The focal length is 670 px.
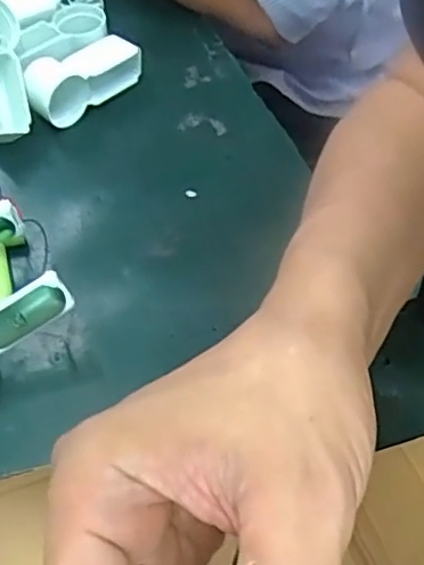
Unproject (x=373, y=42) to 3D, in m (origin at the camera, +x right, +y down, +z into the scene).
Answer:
(0.165, -0.243, 0.700)

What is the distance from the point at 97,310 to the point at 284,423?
0.26 m

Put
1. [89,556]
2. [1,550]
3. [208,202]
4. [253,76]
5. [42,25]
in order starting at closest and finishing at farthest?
[89,556] < [1,550] < [208,202] < [42,25] < [253,76]

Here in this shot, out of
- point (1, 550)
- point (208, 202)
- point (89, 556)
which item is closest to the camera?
point (89, 556)

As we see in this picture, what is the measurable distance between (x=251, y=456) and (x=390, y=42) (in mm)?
631

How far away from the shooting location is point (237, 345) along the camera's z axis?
194 millimetres

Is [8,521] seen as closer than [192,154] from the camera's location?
Yes

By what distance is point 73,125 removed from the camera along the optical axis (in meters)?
0.50

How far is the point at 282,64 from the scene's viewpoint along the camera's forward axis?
2.419 ft

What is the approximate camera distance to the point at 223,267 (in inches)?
16.87

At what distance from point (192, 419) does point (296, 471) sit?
0.103ft

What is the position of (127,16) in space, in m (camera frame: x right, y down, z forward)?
(-0.069, -0.216, 0.560)

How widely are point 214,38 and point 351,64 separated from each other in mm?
222

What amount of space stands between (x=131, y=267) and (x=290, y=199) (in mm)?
114

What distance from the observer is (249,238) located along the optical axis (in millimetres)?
440

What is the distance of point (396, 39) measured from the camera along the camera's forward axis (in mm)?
697

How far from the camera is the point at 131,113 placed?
1.681 ft

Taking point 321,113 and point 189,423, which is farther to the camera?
point 321,113

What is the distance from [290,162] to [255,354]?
30.1 cm

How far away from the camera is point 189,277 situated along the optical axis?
1.394ft

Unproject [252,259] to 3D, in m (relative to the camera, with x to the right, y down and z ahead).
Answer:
(0.026, -0.014, 0.430)

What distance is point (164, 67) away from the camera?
1.750 feet

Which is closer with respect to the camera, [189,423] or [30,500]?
[189,423]
